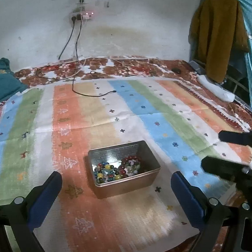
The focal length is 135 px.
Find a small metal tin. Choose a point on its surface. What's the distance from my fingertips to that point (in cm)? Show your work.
Where the fingertips would meet: pixel (115, 170), depth ≈ 13.1 cm
Small metal tin: pixel (149, 177), depth ≈ 27.1 cm
Forward = object depth − fingertip depth = 27.1 − 13.1 = 14.0 cm
Right of the fingertips ≈ 7.0 cm
Down from the fingertips ≈ 5.3 cm
Distance = √(forward² + right² + down²) = √(14.0² + 7.0² + 5.3²) = 16.5 cm
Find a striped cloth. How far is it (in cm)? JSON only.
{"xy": [74, 127], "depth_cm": 44.1}
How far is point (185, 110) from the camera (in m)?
0.598
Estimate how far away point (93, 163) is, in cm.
32.0
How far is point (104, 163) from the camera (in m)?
0.333
